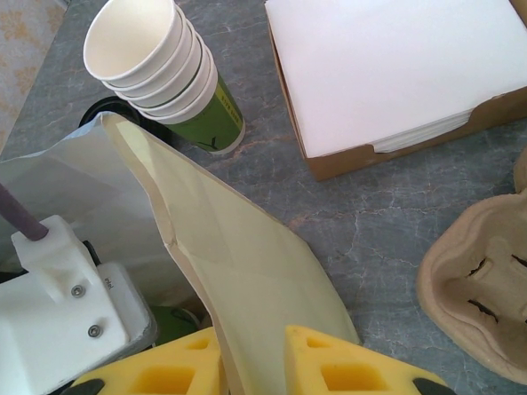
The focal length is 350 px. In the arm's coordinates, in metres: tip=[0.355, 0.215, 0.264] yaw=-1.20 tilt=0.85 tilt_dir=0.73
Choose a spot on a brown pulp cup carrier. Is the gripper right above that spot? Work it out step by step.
Brown pulp cup carrier: pixel (477, 279)
Going straight down, the gripper lands at: (258, 340)
Gap right in the image ≈ 0.092 m
Gap up in the image ≈ 0.037 m
Image right, in the arm's axes = (cos(yaw), sin(yaw)) = (cos(-1.20), sin(-1.20)) = (0.362, -0.932)
Image up, in the arm's axes = (-sin(yaw), cos(yaw)) = (0.932, 0.362)
Move = gap right × image right + gap up × image up = 0.092 × (0.362, -0.932) + 0.037 × (0.932, 0.362) = (0.068, -0.072) m
New position = tip + move = (0.355, 0.215) + (0.068, -0.072) = (0.423, 0.143) m
Distance to move = √(0.068² + (-0.072)²) = 0.099 m
Lined up (within 0.02 m)? 0.099 ≥ 0.02, so no
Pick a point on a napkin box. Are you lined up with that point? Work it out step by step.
Napkin box: pixel (515, 106)
Going straight down, the gripper lands at: (258, 340)
Gap right in the image ≈ 0.144 m
Gap up in the image ≈ 0.178 m
Image right, in the arm's axes = (cos(yaw), sin(yaw)) = (cos(-1.20), sin(-1.20)) = (0.362, -0.932)
Image up, in the arm's axes = (-sin(yaw), cos(yaw)) = (0.932, 0.362)
Move = gap right × image right + gap up × image up = 0.144 × (0.362, -0.932) + 0.178 × (0.932, 0.362) = (0.218, -0.070) m
New position = tip + move = (0.355, 0.215) + (0.218, -0.070) = (0.573, 0.145) m
Distance to move = √(0.218² + (-0.070)²) = 0.229 m
Lined up (within 0.02 m)? 0.229 ≥ 0.02, so no
